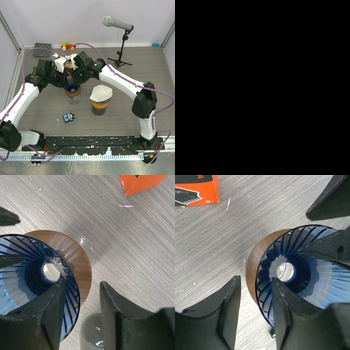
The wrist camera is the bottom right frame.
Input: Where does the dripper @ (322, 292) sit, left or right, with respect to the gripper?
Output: It's right for the dripper @ (322, 292).
